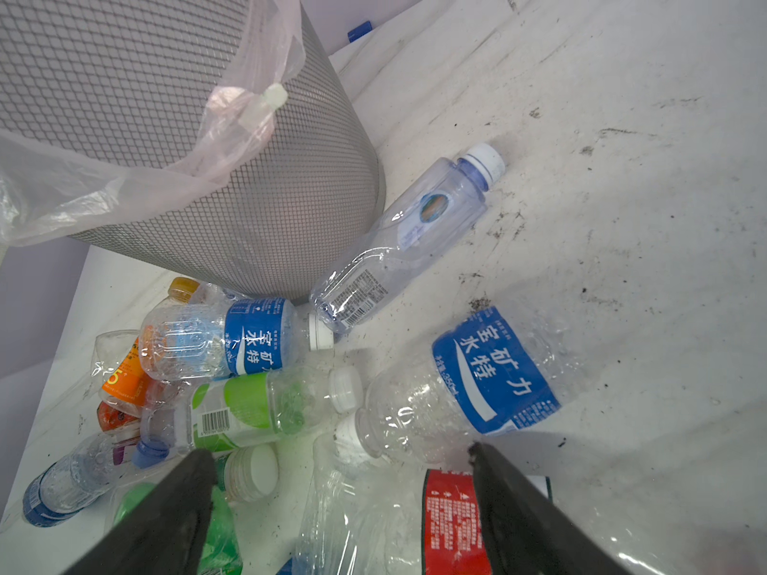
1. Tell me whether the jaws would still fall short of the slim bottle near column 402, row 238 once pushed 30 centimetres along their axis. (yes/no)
No.
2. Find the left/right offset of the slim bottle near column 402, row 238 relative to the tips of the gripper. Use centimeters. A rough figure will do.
For the slim bottle near column 402, row 238: 5 centimetres right.
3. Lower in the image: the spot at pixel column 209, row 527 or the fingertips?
In the image, the spot at pixel column 209, row 527 appears lower than the fingertips.
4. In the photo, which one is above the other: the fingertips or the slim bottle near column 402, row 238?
The slim bottle near column 402, row 238 appears above the fingertips in the photo.
